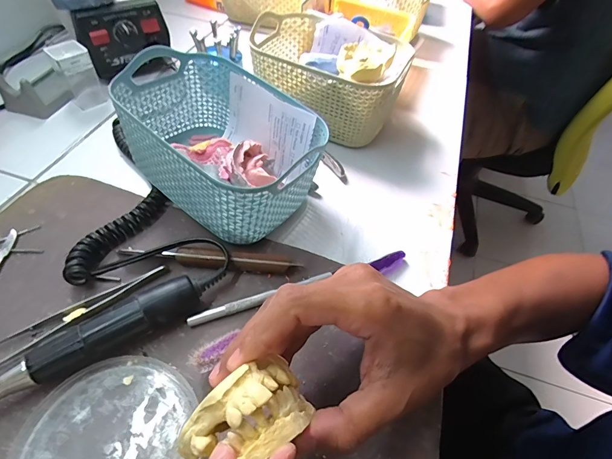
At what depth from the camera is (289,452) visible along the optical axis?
0.150 meters

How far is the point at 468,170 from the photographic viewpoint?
4.083 ft

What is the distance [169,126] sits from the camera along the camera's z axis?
35.0cm

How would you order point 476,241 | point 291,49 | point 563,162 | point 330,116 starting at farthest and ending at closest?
point 476,241 > point 563,162 > point 291,49 > point 330,116

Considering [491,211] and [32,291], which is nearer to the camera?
[32,291]

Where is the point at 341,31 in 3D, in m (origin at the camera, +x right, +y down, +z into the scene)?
(0.041, -0.230, 0.409)

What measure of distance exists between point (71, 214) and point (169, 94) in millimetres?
140

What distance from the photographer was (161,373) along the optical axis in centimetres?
23.5

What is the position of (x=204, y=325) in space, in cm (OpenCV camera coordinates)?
(-7.5, 7.1, 26.1)

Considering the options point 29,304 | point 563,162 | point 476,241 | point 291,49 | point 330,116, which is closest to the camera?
point 29,304

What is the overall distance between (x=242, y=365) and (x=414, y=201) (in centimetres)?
25.8

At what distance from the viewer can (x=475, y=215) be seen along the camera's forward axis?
4.188ft

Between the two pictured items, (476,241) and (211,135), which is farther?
(476,241)

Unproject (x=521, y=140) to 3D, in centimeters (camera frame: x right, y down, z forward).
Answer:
(58.2, -24.1, 95.2)

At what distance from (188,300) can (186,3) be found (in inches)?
22.41

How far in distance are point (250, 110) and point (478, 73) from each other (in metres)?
0.736

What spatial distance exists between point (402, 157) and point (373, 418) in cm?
29.6

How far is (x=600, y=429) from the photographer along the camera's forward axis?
1.003ft

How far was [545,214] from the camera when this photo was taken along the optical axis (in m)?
1.356

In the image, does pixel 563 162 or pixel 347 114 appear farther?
pixel 563 162

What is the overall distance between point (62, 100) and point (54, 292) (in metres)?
0.248

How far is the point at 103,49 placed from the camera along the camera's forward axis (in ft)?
1.360

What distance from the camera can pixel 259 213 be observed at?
264 mm
